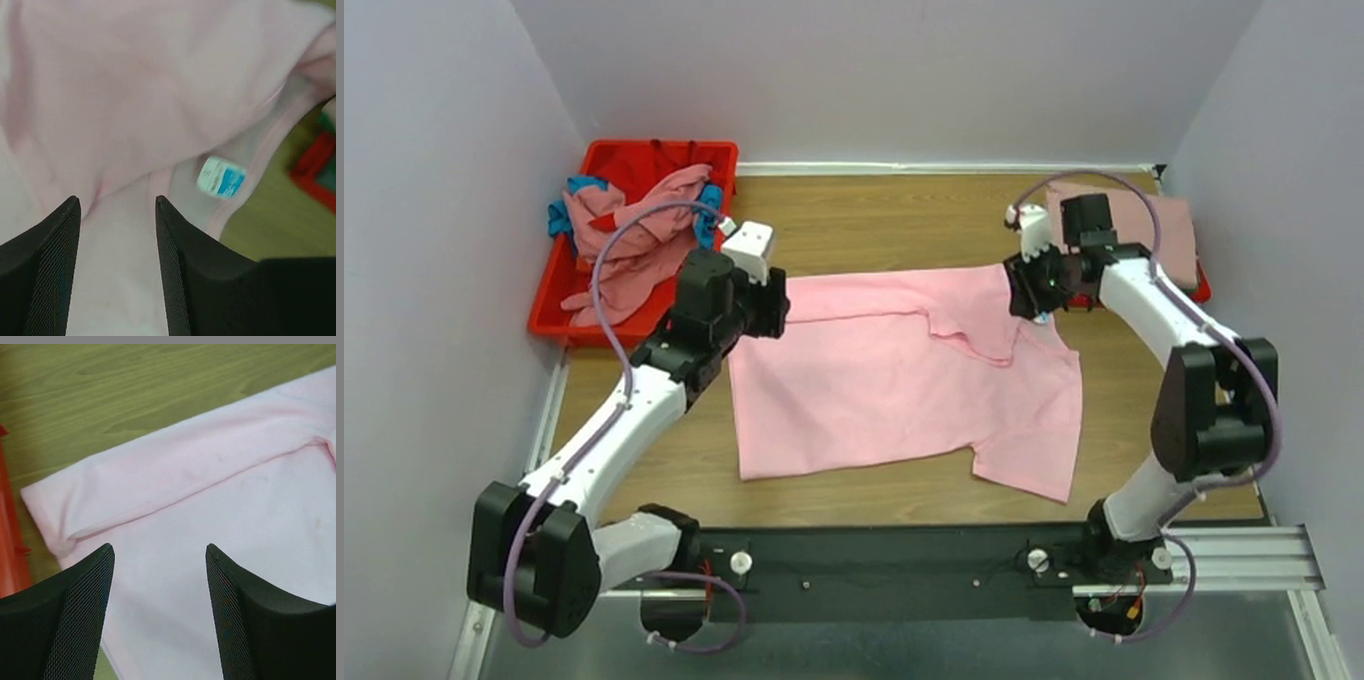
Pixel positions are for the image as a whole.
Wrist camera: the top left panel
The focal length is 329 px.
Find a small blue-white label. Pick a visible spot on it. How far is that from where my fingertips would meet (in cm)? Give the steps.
Where the fingertips would meet: pixel (116, 203), depth ≈ 14.9 cm
Small blue-white label: pixel (221, 177), depth ≈ 21.8 cm
Forward = object depth - fingertip depth = 21.8 - 14.9 = 6.9 cm
Right of the fingertips ≈ 6.7 cm
Down from the fingertips ≈ -0.8 cm
Straight-line distance = √(forward² + right² + down²) = √(6.9² + 6.7² + (-0.8)²) = 9.7 cm
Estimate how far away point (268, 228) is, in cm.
23.4
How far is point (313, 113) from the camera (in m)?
0.213
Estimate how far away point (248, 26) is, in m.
0.197
